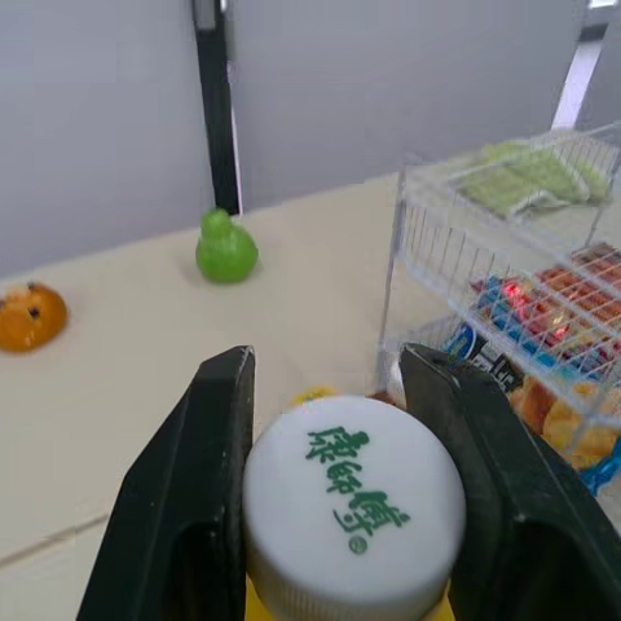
1. True or false: from the camera, it is false that the white screw cap located at (355, 503) is right of the orange toy located at (27, 317)?
false
2. If a tool sweeps the orange toy located at (27, 317) rightward in the camera image, does the orange toy located at (27, 317) get closer to the green pear toy located at (225, 249)?
yes
3. If the photo were rotated 180 degrees, would the green pear toy located at (225, 249) be to the left or right of the white screw cap located at (355, 503)?
right
